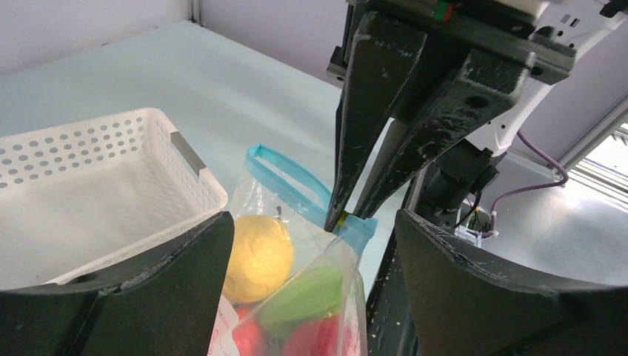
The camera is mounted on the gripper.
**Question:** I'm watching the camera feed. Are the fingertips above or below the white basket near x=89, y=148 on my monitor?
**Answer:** below

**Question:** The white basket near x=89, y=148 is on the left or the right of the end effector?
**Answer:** left

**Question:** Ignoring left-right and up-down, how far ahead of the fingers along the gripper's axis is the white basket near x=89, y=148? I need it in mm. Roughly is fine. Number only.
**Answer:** 223

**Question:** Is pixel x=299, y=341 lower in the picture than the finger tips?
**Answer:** yes

